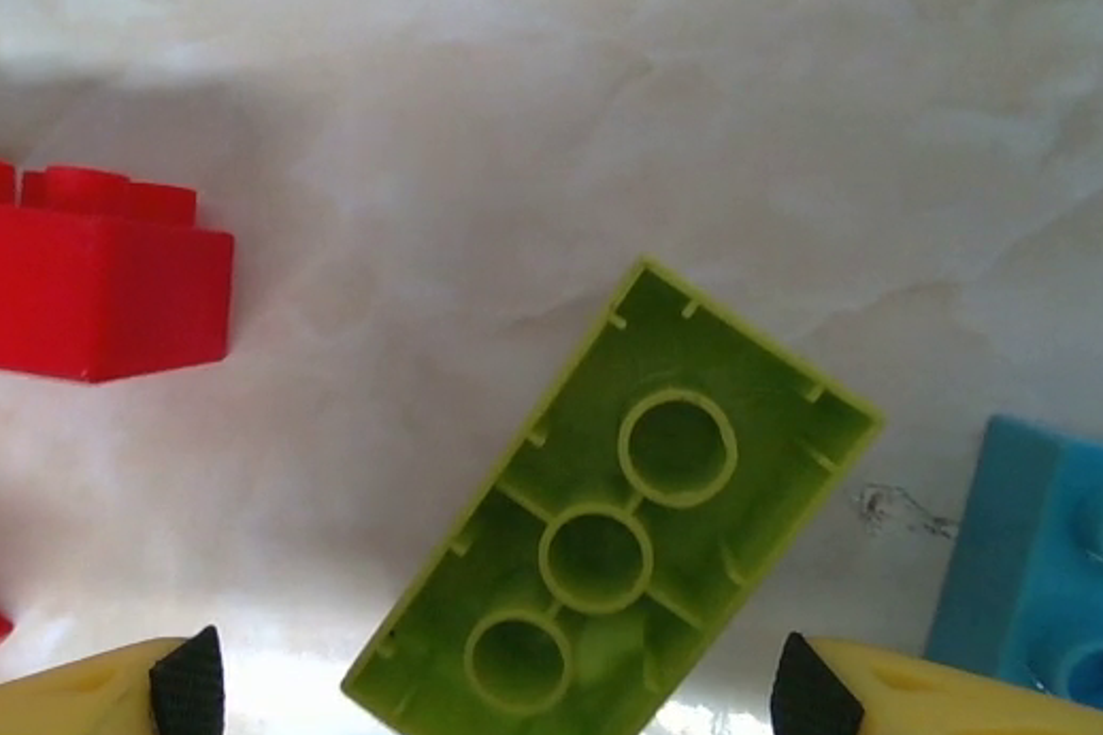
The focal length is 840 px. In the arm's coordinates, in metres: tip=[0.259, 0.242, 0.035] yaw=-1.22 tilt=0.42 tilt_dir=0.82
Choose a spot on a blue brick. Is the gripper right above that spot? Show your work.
Blue brick: at (1076, 567)
Spot straight below the gripper: (507, 650)
Error right in the image ≈ 0.061 m
Error up in the image ≈ 0.014 m
Image right, in the arm's axes = (cos(yaw), sin(yaw)) = (cos(-1.22), sin(-1.22)) = (0.344, -0.939)
Image up, in the arm's axes = (-sin(yaw), cos(yaw)) = (0.939, 0.344)
Move = error right * image right + error up * image up = 0.061 * (0.344, -0.939) + 0.014 * (0.939, 0.344) = (0.034, -0.052) m
Goal = tip + move = (0.259, 0.242) + (0.034, -0.052) = (0.293, 0.190) m
Length of the move = sqrt(0.034^2 + (-0.052)^2) = 0.062 m
Lined up (within 0.02 m)? 0.062 >= 0.02, so no
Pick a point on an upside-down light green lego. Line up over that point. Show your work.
Upside-down light green lego: at (614, 546)
Spot straight below the gripper: (507, 650)
Error right in the image ≈ 0.012 m
Error up in the image ≈ 0.012 m
Image right, in the arm's axes = (cos(yaw), sin(yaw)) = (cos(-1.22), sin(-1.22)) = (0.344, -0.939)
Image up, in the arm's axes = (-sin(yaw), cos(yaw)) = (0.939, 0.344)
Move = error right * image right + error up * image up = 0.012 * (0.344, -0.939) + 0.012 * (0.939, 0.344) = (0.015, -0.007) m
Goal = tip + move = (0.259, 0.242) + (0.015, -0.007) = (0.274, 0.235) m
Length of the move = sqrt(0.015^2 + (-0.007)^2) = 0.017 m
Already lined up (within 0.02 m)? 0.017 < 0.02, so yes
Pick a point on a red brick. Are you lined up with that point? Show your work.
Red brick: at (11, 269)
Spot straight below the gripper: (507, 650)
Error right in the image ≈ -0.056 m
Error up in the image ≈ 0.046 m
Image right, in the arm's axes = (cos(yaw), sin(yaw)) = (cos(-1.22), sin(-1.22)) = (0.344, -0.939)
Image up, in the arm's axes = (-sin(yaw), cos(yaw)) = (0.939, 0.344)
Move = error right * image right + error up * image up = -0.056 * (0.344, -0.939) + 0.046 * (0.939, 0.344) = (0.024, 0.068) m
Goal = tip + move = (0.259, 0.242) + (0.024, 0.068) = (0.283, 0.310) m
Length of the move = sqrt(0.024^2 + 0.068^2) = 0.072 m
Lined up (within 0.02 m)? 0.072 >= 0.02, so no
